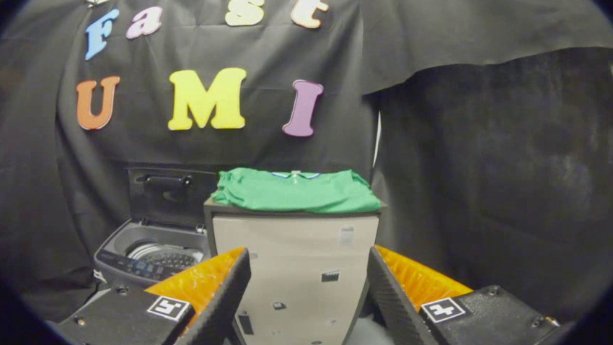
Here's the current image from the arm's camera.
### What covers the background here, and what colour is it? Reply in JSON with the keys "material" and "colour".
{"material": "cloth", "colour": "black"}

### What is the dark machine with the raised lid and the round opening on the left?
A top-loading washing machine

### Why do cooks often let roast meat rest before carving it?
Resting helps the meat hold on to more of its juices when it is cut.

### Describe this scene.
A gripper with two orange-edged fingers faces a pale cabinet with a green garment laid on top. An open washing machine stands to the left. Black cloth hangs behind everything, with large colourful letters fixed to it.

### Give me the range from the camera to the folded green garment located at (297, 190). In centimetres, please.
54.1cm

